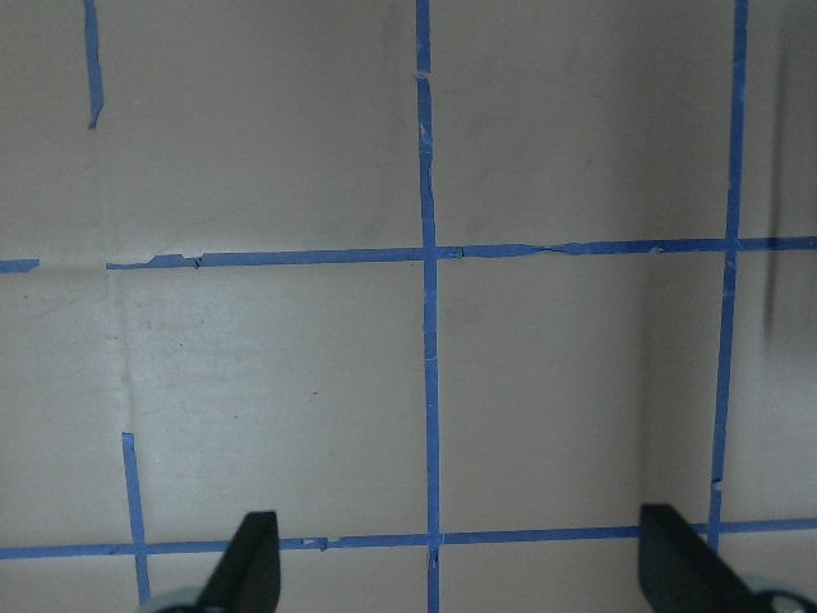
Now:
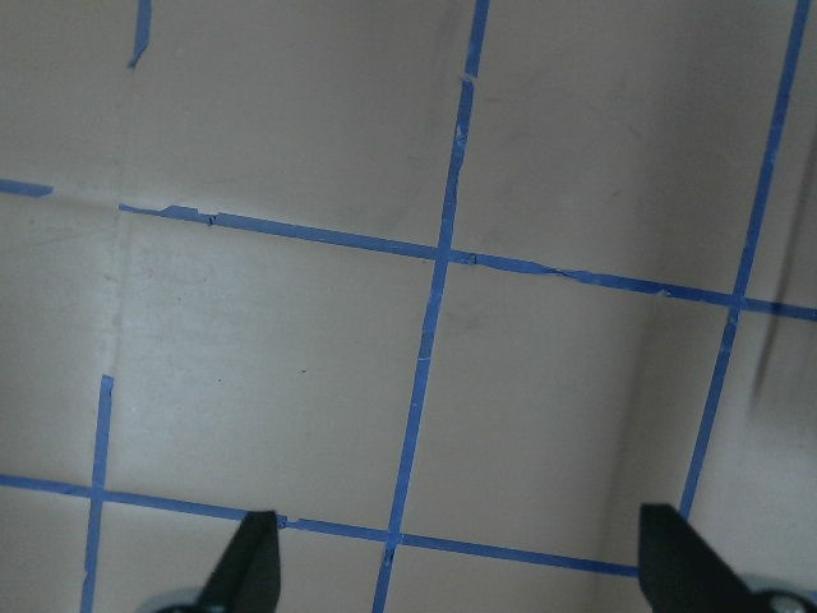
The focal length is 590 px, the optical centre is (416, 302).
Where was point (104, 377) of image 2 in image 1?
[123, 434]
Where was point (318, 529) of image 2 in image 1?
[359, 544]
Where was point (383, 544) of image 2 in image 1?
[426, 547]
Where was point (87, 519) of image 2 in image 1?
[135, 574]
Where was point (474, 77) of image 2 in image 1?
[427, 73]
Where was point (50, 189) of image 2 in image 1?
[37, 262]
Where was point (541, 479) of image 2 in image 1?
[570, 455]
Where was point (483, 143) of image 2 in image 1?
[448, 136]
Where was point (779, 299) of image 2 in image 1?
[773, 234]
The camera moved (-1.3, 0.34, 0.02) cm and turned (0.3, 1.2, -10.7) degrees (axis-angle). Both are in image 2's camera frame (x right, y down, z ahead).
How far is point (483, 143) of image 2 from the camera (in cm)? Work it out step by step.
Same point in image 1: (448, 136)
Lens distortion: small
Corrected for the turn = (448, 136) rotated by (-0.3, -1.2, 10.7) degrees = (466, 147)
Disparity in x = 466 - 483 = -17 px
Pixels from centre = 466 - 416 = 50 px
Depth = (focal length · move right - pixels from centre · move ahead) / disparity = (590 · (-1.3) - 50 · 0.02) / (-17) = (-767 - 1) / (-17) = -768 / (-17) = 45.2 cm
